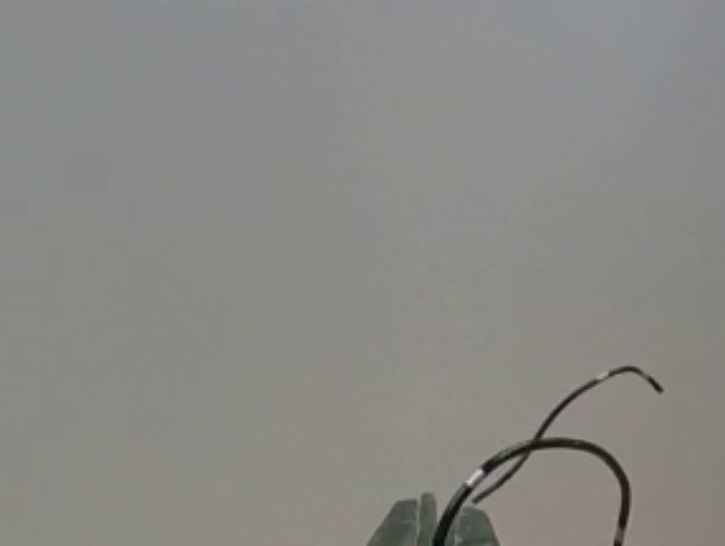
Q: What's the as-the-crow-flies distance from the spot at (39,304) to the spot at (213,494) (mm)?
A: 172 millimeters
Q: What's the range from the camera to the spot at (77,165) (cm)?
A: 59.6 centimeters
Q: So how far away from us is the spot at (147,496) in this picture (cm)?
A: 64.4 centimeters
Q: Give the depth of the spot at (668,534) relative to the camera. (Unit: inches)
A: 37.6 inches
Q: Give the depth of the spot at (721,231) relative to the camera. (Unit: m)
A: 0.919 meters
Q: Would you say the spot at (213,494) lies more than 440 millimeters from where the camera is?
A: yes
